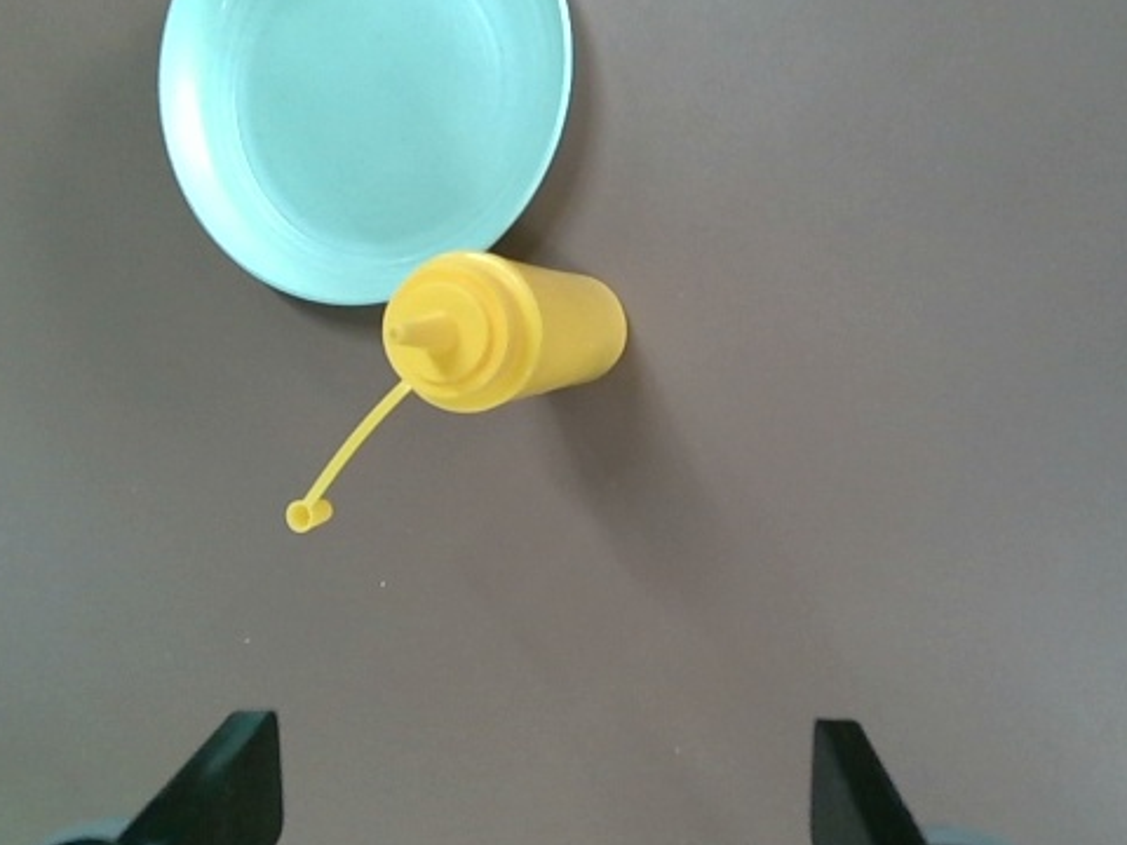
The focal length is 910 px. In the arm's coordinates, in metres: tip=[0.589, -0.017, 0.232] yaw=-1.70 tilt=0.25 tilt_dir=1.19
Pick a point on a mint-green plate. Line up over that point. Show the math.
Mint-green plate: at (365, 57)
Spot straight below the gripper: (716, 519)
Error right in the image ≈ -0.158 m
Error up in the image ≈ 0.206 m
Image right, in the arm's axes = (cos(yaw), sin(yaw)) = (cos(-1.70), sin(-1.70)) = (-0.129, -0.992)
Image up, in the arm's axes = (-sin(yaw), cos(yaw)) = (0.992, -0.129)
Move = error right × image right + error up × image up = -0.158 × (-0.129, -0.992) + 0.206 × (0.992, -0.129) = (0.225, 0.130) m
Target = tip + move = (0.589, -0.017) + (0.225, 0.130) = (0.814, 0.113) m
Distance to move = √(0.225² + 0.130²) = 0.260 m
Lined up before moving (within 0.02 m)? 0.260 ≥ 0.02, so no
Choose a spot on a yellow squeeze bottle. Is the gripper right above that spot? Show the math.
Yellow squeeze bottle: at (484, 332)
Spot straight below the gripper: (716, 519)
Error right in the image ≈ -0.045 m
Error up in the image ≈ 0.076 m
Image right, in the arm's axes = (cos(yaw), sin(yaw)) = (cos(-1.70), sin(-1.70)) = (-0.129, -0.992)
Image up, in the arm's axes = (-sin(yaw), cos(yaw)) = (0.992, -0.129)
Move = error right × image right + error up × image up = -0.045 × (-0.129, -0.992) + 0.076 × (0.992, -0.129) = (0.081, 0.035) m
Target = tip + move = (0.589, -0.017) + (0.081, 0.035) = (0.670, 0.018) m
Distance to move = √(0.081² + 0.035²) = 0.088 m
Lined up (within 0.02 m)? 0.088 ≥ 0.02, so no
